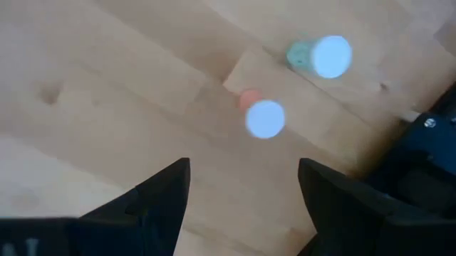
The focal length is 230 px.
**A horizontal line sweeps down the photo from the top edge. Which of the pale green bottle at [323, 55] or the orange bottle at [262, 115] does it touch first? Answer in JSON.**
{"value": "the pale green bottle"}

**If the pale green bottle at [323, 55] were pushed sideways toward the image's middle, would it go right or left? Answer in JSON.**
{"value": "left"}

